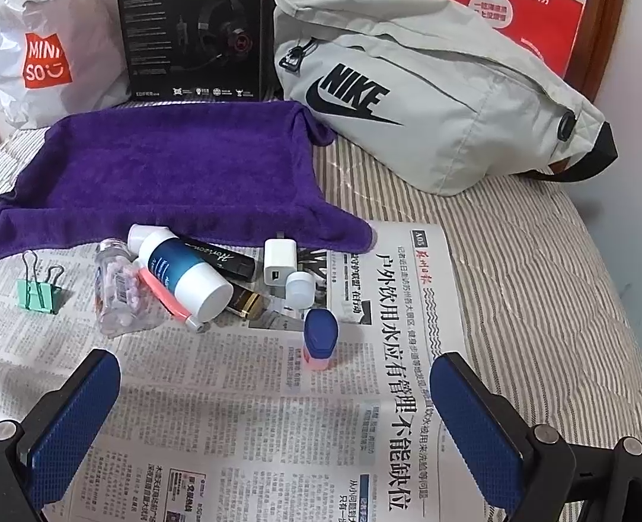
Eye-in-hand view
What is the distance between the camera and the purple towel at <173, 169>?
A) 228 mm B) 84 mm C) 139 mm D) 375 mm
D) 375 mm
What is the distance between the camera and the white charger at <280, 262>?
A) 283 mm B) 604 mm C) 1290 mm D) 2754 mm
A) 283 mm
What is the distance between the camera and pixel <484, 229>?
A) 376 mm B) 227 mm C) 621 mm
A) 376 mm
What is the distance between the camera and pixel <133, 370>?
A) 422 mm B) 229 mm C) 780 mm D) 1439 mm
B) 229 mm
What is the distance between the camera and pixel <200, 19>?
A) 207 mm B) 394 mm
B) 394 mm
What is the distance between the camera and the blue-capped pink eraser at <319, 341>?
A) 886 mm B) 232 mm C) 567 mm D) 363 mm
B) 232 mm
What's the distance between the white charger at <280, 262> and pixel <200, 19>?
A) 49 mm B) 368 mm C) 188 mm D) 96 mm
B) 368 mm
